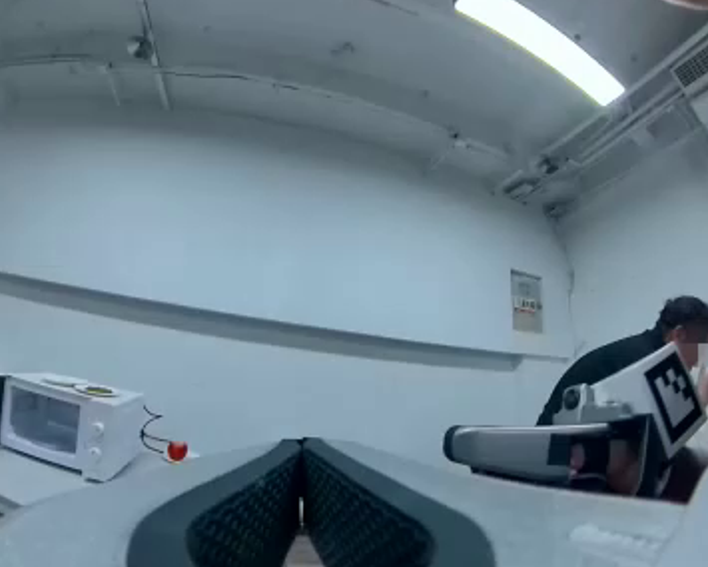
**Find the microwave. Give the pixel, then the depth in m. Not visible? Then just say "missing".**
(62, 426), 0.77 m

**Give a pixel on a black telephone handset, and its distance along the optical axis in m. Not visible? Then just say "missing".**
missing

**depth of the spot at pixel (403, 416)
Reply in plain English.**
Estimated at 2.16 m.

